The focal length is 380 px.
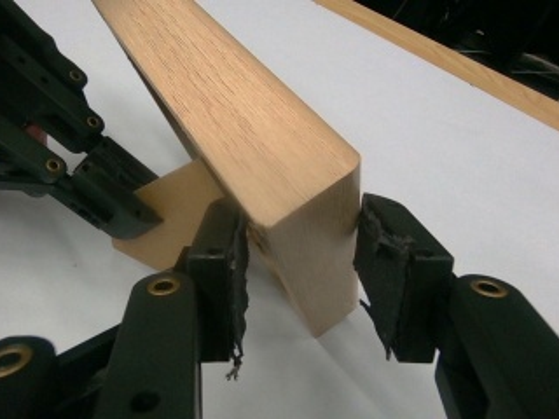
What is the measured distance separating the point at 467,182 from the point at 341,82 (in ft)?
0.45

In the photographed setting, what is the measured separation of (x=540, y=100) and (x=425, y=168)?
0.23 metres

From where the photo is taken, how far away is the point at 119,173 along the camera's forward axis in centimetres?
16.5

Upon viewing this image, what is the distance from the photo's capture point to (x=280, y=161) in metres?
0.09

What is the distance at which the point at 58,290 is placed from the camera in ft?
0.58

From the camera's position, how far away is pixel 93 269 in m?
0.19

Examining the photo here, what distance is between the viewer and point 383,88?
1.106 ft

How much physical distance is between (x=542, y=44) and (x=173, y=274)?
2.19m

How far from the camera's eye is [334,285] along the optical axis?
0.15 metres

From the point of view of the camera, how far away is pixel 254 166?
85 millimetres

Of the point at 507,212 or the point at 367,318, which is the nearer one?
the point at 367,318

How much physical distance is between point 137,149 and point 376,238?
20.3 centimetres

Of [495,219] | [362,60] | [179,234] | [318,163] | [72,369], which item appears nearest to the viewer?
[72,369]

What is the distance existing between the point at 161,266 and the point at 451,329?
0.15m

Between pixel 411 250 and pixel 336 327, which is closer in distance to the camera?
pixel 411 250

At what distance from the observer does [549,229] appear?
0.819ft

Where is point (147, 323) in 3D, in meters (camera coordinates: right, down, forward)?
(-0.021, 0.018, 0.060)

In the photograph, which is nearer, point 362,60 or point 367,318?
point 367,318

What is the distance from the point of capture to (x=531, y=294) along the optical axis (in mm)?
215

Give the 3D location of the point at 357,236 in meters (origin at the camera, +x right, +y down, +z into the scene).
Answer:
(0.021, 0.007, 0.105)

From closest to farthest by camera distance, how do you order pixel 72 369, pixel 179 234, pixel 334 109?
pixel 72 369 → pixel 179 234 → pixel 334 109

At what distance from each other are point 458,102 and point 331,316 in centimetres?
25.5

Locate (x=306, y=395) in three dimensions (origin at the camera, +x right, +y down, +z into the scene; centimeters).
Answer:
(1.2, 8.0, 16.4)
